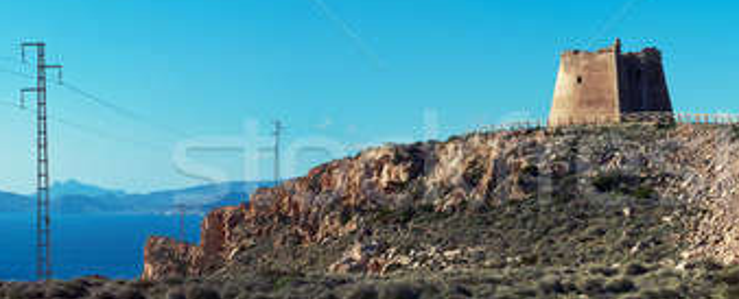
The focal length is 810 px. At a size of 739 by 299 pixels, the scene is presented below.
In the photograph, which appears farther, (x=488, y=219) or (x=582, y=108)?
(x=582, y=108)

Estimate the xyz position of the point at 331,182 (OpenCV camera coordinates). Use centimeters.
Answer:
(-282, 252, 6277)

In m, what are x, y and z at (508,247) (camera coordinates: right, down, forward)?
(8.11, 5.76, 46.76)

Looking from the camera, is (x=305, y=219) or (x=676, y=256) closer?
(x=676, y=256)

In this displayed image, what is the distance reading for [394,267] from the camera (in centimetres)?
4910

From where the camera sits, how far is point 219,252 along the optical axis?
64813mm

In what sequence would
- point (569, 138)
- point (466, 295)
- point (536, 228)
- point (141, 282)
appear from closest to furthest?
point (466, 295), point (141, 282), point (536, 228), point (569, 138)

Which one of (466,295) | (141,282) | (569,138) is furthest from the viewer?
(569,138)

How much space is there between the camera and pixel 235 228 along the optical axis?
214ft

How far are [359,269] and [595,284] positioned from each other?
24043 mm

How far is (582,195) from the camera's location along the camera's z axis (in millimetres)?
51079

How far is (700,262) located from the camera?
35.0 meters

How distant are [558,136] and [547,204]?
10.6 meters

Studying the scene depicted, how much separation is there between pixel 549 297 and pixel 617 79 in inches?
1736

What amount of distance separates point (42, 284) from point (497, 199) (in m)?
29.6

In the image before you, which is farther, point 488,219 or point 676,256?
point 488,219

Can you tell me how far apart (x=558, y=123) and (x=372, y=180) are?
64.3 feet

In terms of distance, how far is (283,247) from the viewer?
2386 inches

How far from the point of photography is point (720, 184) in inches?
1848

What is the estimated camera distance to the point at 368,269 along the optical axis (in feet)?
167

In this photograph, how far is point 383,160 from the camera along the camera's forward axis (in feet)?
201

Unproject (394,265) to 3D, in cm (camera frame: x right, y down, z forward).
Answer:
(156, 704, 4932)

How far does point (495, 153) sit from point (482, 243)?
11.1 meters
